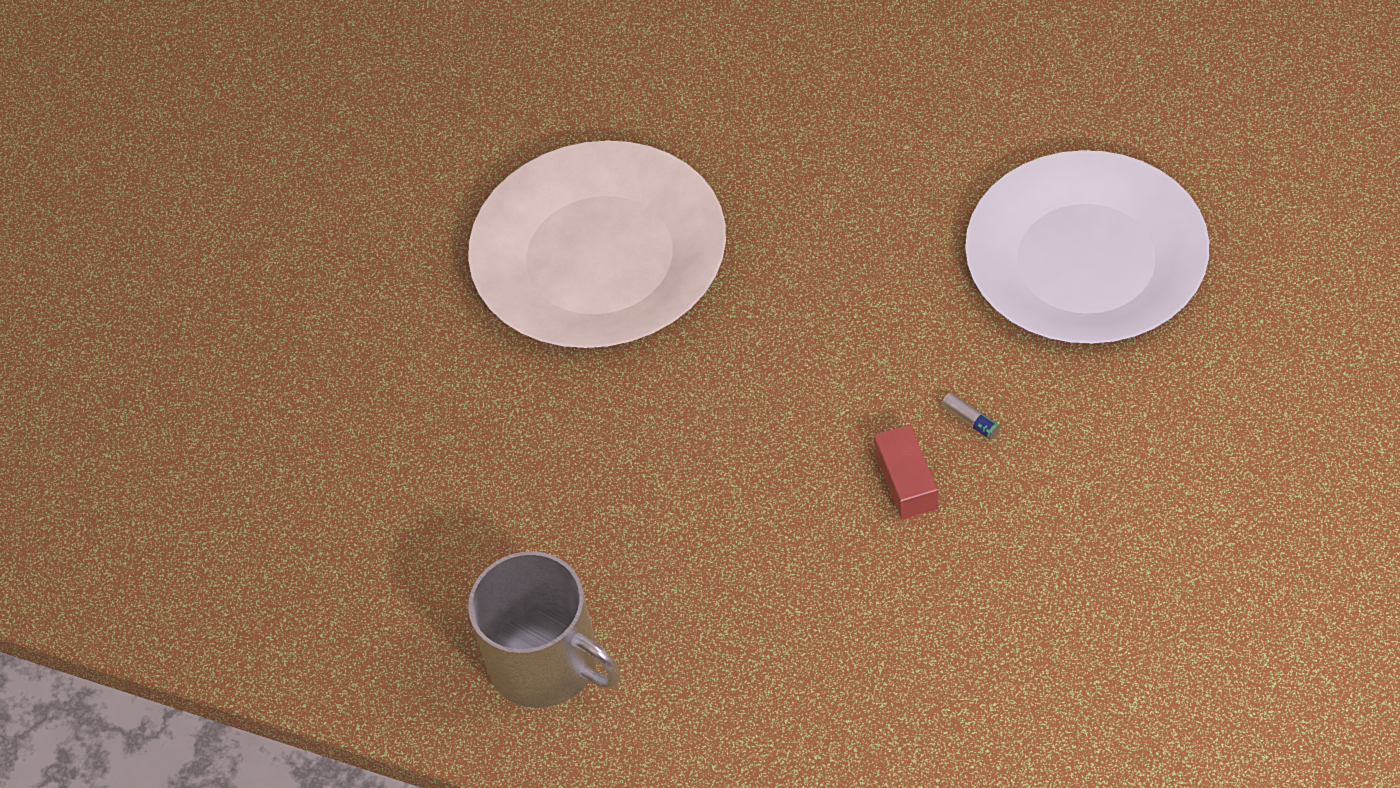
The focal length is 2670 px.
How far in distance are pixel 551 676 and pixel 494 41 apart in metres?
0.68

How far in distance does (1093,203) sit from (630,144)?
1.313ft

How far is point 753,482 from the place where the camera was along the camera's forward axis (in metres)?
2.13

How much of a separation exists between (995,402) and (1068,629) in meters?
0.21

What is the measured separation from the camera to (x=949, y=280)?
2.23m

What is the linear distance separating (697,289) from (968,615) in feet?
1.22

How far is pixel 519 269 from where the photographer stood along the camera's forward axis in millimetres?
2268

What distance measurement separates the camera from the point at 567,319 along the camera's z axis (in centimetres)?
223.2

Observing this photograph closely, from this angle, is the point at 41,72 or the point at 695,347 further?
the point at 41,72

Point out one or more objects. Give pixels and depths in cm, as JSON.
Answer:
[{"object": "box", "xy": [906, 471], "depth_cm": 209.4}, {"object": "plate", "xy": [1087, 246], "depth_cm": 223.1}]

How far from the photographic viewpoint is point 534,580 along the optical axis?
2.04 m

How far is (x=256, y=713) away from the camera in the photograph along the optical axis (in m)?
2.06

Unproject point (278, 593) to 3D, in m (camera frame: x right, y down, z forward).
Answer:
(-0.334, 0.158, 2.117)

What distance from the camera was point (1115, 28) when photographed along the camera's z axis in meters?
2.37

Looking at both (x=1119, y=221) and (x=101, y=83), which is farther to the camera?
(x=101, y=83)

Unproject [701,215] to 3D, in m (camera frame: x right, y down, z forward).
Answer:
(0.001, -0.152, 2.271)

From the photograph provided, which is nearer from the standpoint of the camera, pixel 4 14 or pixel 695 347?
pixel 695 347

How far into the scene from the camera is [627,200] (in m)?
2.30
